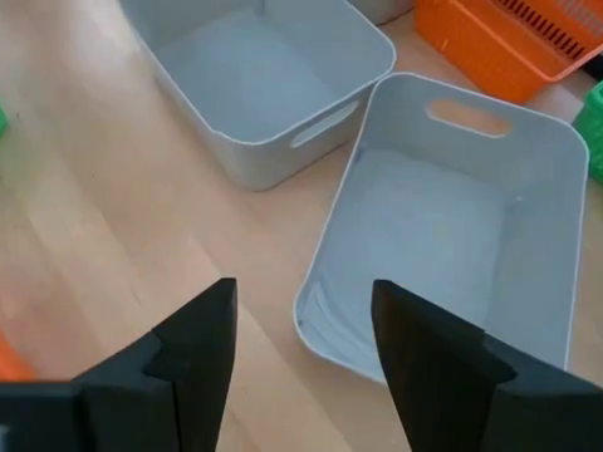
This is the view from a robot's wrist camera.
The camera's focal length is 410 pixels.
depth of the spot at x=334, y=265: 31 centimetres
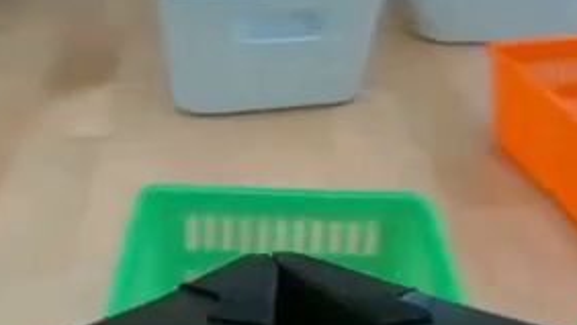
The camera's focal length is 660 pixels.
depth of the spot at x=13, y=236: 31 centimetres
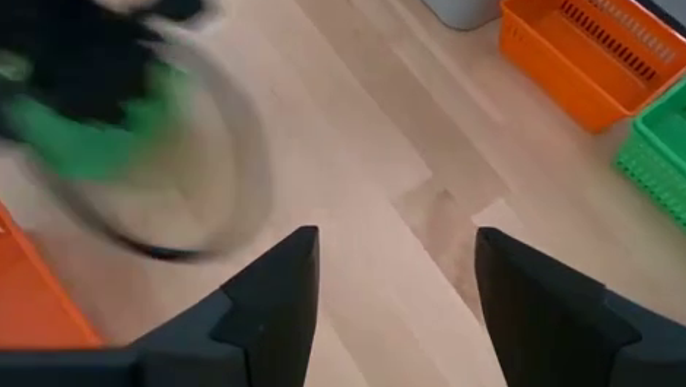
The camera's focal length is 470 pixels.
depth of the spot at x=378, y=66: 45 centimetres
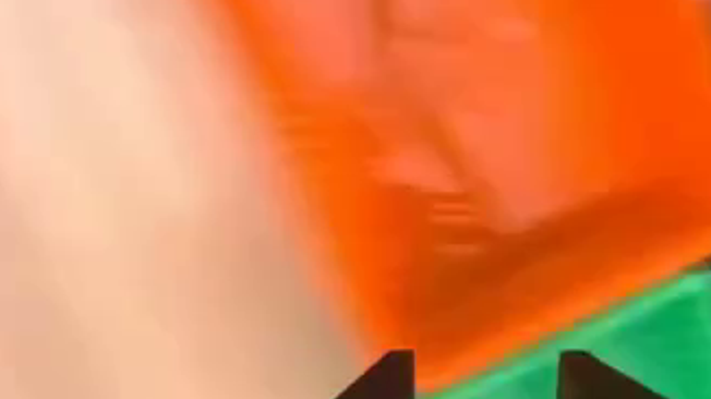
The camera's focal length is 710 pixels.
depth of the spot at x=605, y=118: 22 centimetres
